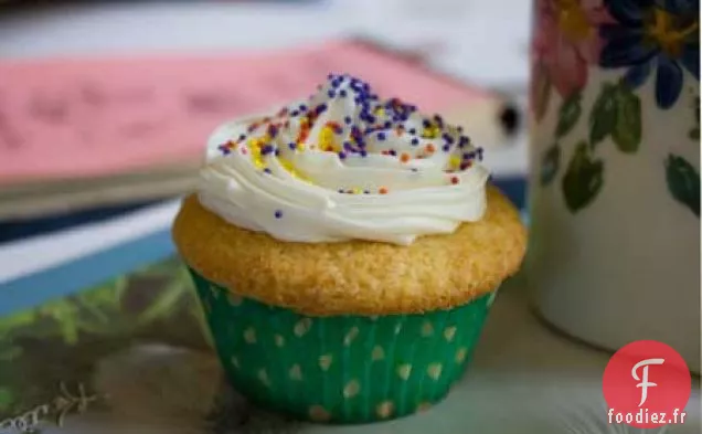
| estimated width of the yellow cake at 346,253 | 7 cm |
| approx. length of the swirled frosting at 344,169 | 6 cm |
| the green cupcake liner at 339,356 → the swirled frosting at 344,169 length | 4 cm |
